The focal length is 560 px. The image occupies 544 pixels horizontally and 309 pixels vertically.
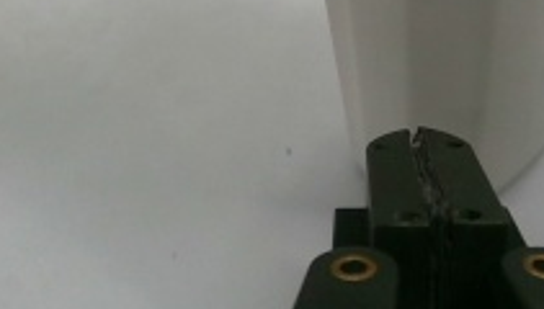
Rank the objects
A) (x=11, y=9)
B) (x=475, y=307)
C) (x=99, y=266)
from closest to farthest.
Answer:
(x=475, y=307) → (x=99, y=266) → (x=11, y=9)

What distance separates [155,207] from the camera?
0.591 ft

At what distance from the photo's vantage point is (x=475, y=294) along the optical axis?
0.246 feet

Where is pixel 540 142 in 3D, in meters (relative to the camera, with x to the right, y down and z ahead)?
(0.076, -0.003, 0.149)

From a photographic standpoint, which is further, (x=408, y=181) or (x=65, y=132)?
(x=65, y=132)

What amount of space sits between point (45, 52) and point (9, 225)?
8.1 centimetres

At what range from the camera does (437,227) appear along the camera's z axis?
3.11 inches

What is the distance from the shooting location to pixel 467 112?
0.116m

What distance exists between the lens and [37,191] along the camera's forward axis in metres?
0.196

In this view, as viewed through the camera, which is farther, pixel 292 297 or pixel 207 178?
pixel 207 178

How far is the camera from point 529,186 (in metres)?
0.151

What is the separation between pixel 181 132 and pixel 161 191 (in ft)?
0.077

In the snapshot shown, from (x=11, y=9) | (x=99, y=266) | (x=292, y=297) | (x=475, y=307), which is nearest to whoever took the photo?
(x=475, y=307)

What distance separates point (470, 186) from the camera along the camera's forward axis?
8.3 cm

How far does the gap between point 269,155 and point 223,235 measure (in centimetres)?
3.0

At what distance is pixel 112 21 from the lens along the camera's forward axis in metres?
0.243

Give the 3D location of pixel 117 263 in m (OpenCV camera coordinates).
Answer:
(-0.043, 0.031, 0.171)

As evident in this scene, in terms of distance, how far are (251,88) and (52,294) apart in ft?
0.289

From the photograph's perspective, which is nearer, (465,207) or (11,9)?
(465,207)

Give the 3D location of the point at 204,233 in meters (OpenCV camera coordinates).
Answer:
(-0.019, 0.023, 0.170)

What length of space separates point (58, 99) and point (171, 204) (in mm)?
73

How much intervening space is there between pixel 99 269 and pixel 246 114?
0.066 meters

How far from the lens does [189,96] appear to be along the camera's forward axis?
206 mm
